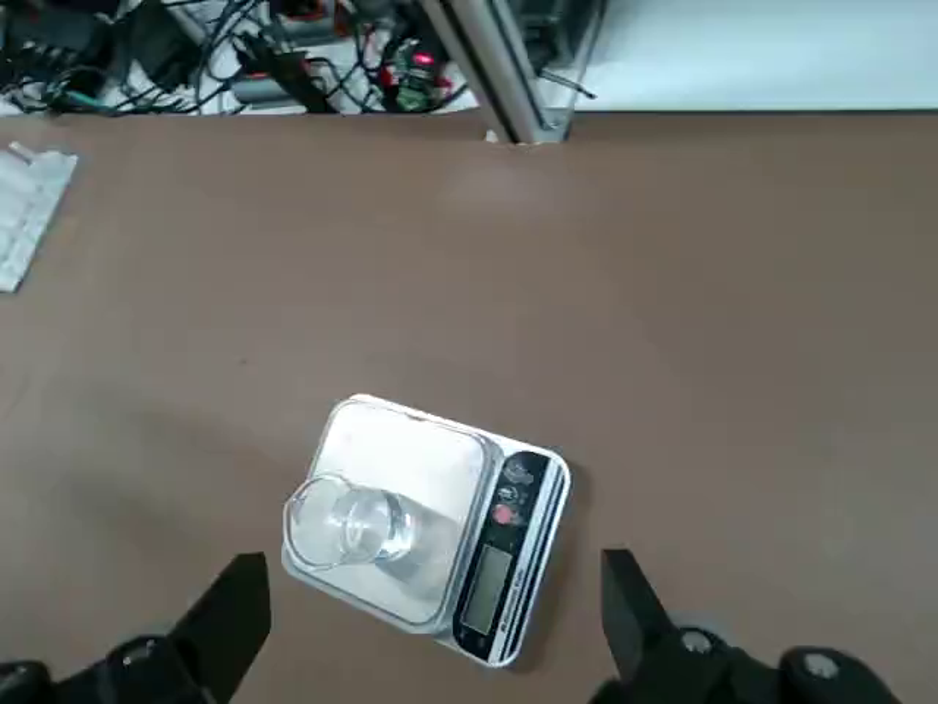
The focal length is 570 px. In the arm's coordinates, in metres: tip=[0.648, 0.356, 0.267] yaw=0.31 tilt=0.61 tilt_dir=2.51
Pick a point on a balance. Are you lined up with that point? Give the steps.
Balance: at (500, 565)
Going straight down, the gripper lands at: (609, 564)
Error right in the picture ≈ -0.070 m
Error up in the picture ≈ -0.001 m
Picture right, in the arm's axes = (cos(yaw), sin(yaw)) = (cos(0.31), sin(0.31)) = (0.952, 0.305)
Picture up, in the arm's axes = (-sin(yaw), cos(yaw)) = (-0.305, 0.952)
Move = error right * picture right + error up * picture up = -0.070 * (0.952, 0.305) + (-0.001) * (-0.305, 0.952) = (-0.066, -0.022) m
Target = tip + move = (0.648, 0.356) + (-0.066, -0.022) = (0.582, 0.334) m
Length of the move = sqrt((-0.066)^2 + (-0.022)^2) = 0.070 m
Lined up (within 0.02 m)? 0.070 >= 0.02, so no
